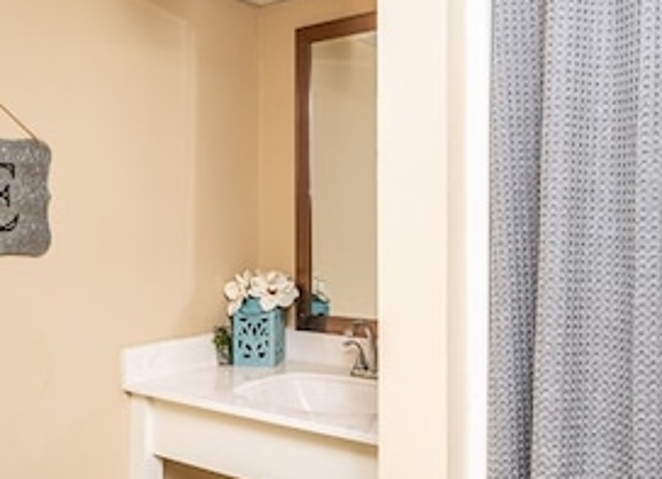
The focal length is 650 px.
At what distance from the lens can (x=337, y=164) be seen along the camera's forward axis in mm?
2369

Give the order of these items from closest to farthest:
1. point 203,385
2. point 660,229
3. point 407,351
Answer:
point 660,229 < point 407,351 < point 203,385

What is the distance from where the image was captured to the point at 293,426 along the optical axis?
1.64m

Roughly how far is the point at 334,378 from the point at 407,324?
1.09 metres

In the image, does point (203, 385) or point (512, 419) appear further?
point (203, 385)

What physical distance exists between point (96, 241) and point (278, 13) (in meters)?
1.10

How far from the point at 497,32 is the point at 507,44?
0.03 meters

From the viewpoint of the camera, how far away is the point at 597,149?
1.02 metres

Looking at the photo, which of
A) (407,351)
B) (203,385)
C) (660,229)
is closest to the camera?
(660,229)

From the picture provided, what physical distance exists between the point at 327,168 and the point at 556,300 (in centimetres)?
147

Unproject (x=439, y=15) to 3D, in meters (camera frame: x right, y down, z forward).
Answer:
(0.19, -0.38, 1.06)

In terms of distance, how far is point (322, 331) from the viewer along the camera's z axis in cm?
238

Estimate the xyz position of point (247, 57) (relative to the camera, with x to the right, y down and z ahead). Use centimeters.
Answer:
(-31, -72, 251)

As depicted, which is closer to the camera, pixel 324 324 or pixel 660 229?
pixel 660 229

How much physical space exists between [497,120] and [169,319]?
4.96ft

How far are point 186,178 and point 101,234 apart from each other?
36cm

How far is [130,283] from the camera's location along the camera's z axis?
2.17 metres

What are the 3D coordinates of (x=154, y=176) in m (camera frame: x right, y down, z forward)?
(-0.57, -0.22, 2.23)

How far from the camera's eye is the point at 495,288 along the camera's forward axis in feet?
3.67

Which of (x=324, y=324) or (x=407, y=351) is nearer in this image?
(x=407, y=351)

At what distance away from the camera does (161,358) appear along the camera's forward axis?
2.24 m

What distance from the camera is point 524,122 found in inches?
43.5

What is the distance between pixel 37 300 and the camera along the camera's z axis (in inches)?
77.3
